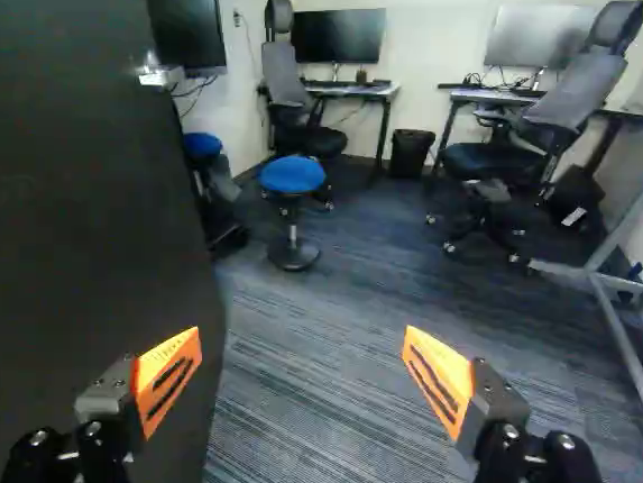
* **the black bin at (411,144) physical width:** 31 centimetres
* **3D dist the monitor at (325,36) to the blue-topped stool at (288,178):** 192 centimetres
